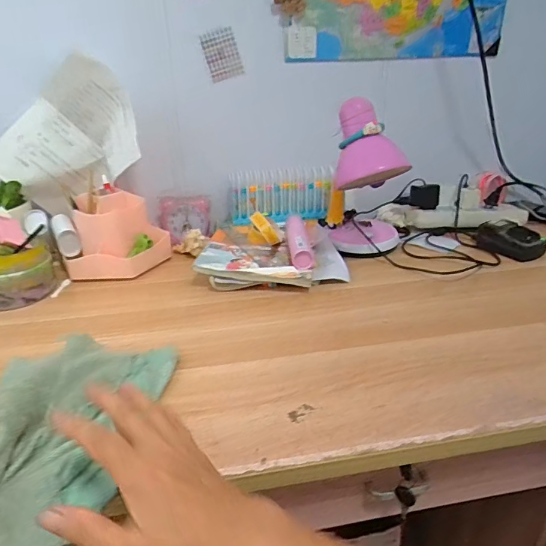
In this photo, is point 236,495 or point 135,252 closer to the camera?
point 236,495

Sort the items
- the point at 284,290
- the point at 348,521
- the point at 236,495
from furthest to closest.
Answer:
the point at 284,290
the point at 348,521
the point at 236,495

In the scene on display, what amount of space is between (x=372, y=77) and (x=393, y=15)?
0.122 meters

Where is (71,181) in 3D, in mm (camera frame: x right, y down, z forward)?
(-368, -167, 826)

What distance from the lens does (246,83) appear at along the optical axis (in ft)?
2.729

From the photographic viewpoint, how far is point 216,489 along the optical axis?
0.303m

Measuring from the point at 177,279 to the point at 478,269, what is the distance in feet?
1.623

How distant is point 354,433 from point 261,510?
0.527ft

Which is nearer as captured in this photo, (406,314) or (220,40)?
(406,314)

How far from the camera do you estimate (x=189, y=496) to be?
28.6 centimetres

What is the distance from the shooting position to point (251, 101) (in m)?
0.845

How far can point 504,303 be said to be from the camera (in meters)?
0.687

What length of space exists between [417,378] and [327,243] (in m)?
0.355

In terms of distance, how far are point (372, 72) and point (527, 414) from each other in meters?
0.710

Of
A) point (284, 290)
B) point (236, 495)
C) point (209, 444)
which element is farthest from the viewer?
point (284, 290)

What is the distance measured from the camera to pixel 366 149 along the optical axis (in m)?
0.654

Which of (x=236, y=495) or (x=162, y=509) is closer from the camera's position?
(x=162, y=509)

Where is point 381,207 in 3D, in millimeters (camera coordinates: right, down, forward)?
(220, -132, 917)

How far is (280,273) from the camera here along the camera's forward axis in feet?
2.247

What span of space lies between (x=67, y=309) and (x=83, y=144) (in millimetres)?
328

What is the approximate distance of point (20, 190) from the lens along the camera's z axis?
2.545 ft

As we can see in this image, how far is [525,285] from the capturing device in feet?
2.283

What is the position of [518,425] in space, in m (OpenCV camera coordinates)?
(0.237, 0.148, 0.436)
